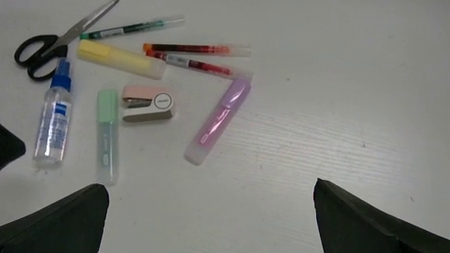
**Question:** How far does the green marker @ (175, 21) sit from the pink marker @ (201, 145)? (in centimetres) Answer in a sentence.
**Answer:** Taking depth into account, the pink marker @ (201, 145) and the green marker @ (175, 21) are 17.7 cm apart.

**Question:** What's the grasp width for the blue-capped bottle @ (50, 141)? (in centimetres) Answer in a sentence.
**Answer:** The blue-capped bottle @ (50, 141) measures 3.4 cm across.

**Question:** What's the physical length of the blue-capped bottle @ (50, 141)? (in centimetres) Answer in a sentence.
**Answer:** The span of the blue-capped bottle @ (50, 141) along its longest direction is 13.9 cm.

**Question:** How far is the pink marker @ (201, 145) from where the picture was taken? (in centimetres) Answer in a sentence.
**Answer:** Seen from the camera, the pink marker @ (201, 145) lies at a depth of 44.0 cm.

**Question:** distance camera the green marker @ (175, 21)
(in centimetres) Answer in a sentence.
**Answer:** The estimated depth of the green marker @ (175, 21) from the camera is 48.7 cm.

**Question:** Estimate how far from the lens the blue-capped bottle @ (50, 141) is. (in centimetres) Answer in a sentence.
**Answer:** From where the picture was taken, the blue-capped bottle @ (50, 141) is about 42.9 cm away.

